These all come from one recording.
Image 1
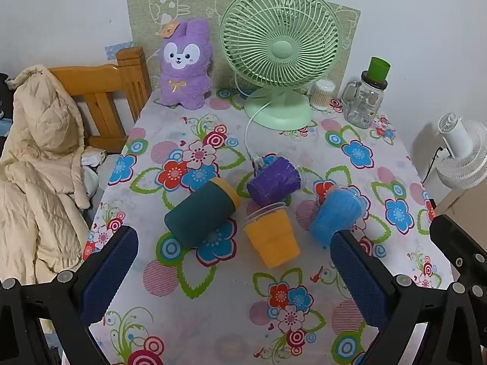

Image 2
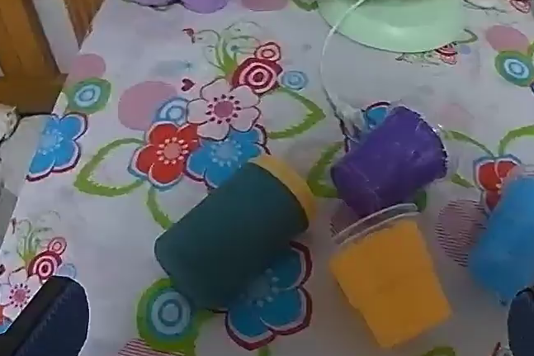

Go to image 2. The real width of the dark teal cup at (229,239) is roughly 6.5 cm.
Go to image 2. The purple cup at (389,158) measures 6.2 cm across.
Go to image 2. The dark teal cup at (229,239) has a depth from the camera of 33.0 cm.
